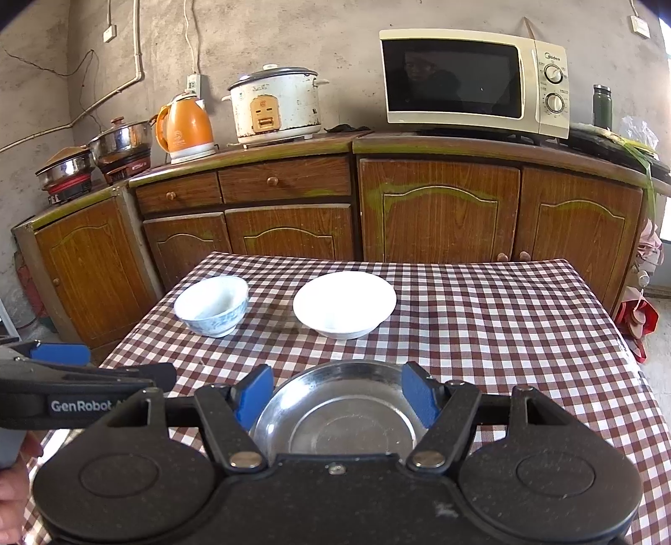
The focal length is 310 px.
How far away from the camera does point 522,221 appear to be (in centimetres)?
62.1

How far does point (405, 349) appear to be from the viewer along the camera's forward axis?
43.9 cm

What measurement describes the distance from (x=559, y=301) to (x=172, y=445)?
0.622 metres

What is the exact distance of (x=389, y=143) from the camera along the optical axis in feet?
2.040

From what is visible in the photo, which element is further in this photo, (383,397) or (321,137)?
(321,137)

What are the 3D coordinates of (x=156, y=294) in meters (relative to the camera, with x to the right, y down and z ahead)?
(-0.711, 0.005, 1.085)

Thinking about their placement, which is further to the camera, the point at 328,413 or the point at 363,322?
the point at 363,322

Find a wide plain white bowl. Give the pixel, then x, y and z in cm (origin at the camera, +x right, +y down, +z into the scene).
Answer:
[344, 304], at (1.3, 1.9, 51.3)

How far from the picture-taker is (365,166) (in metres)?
0.668

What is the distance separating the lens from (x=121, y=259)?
0.941 meters

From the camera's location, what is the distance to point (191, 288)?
51.4 cm

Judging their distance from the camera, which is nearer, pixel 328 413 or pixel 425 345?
pixel 328 413

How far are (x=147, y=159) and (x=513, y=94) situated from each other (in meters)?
1.314

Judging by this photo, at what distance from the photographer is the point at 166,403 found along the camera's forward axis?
0.078 meters

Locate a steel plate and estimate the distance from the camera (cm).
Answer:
(336,413), 35.2 cm

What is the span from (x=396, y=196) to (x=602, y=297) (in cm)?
65.0

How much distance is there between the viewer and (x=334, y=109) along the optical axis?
3.403 feet

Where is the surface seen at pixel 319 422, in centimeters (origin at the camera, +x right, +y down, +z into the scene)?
(-2.0, 15.1, 34.4)

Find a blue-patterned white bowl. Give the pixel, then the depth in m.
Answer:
(212, 305), 0.530 m

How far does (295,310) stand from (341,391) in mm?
144
